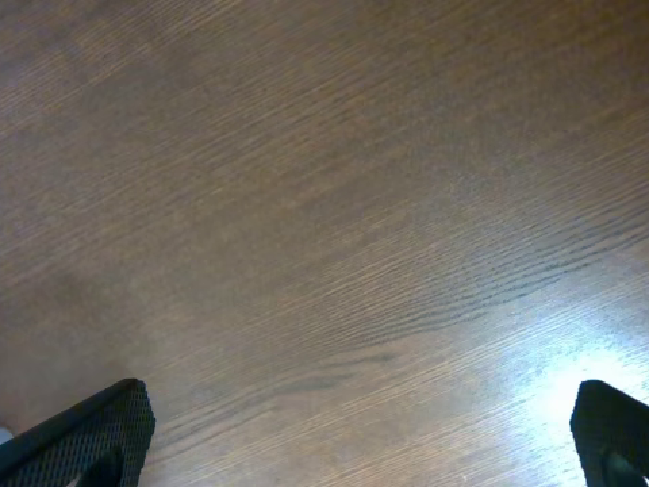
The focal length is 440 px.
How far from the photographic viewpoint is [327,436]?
1.134 ft

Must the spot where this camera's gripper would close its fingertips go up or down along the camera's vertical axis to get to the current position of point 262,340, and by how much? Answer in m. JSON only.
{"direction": "down", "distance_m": 0.039}

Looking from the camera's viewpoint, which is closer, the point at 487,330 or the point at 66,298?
the point at 487,330

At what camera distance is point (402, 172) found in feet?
1.025

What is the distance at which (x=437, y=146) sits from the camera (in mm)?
307

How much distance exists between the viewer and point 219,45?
1.033 ft

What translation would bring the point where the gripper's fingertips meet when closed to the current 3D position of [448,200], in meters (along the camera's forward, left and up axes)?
(0.217, -0.082, 0.065)

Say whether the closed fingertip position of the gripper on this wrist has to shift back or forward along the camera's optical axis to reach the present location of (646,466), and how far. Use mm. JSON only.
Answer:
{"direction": "back", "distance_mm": 28}

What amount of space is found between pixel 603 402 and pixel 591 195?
0.879 ft

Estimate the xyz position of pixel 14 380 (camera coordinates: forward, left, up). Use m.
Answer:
(0.367, 0.246, -0.109)

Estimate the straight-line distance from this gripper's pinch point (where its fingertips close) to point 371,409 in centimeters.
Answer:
26.3

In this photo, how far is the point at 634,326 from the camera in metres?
0.308

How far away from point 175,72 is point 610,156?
1.037 feet

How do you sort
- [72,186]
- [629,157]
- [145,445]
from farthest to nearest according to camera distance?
[72,186], [629,157], [145,445]

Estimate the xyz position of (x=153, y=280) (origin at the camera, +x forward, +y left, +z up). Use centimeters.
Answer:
(34.3, 12.9, -2.8)

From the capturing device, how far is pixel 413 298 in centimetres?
32.4

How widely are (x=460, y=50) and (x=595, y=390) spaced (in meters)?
0.273

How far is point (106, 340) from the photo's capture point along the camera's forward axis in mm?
354

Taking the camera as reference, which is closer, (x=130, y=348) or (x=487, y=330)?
(x=487, y=330)

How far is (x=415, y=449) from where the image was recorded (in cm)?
33.9

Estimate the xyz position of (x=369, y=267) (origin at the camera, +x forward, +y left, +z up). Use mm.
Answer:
(324, -34, -18)

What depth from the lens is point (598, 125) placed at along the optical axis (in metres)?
0.293

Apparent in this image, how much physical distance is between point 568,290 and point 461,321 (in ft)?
0.268

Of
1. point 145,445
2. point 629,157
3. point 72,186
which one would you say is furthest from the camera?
point 72,186

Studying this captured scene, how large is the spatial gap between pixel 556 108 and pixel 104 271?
35.3cm

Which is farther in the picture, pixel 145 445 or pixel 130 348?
pixel 130 348

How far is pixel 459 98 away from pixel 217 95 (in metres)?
0.172
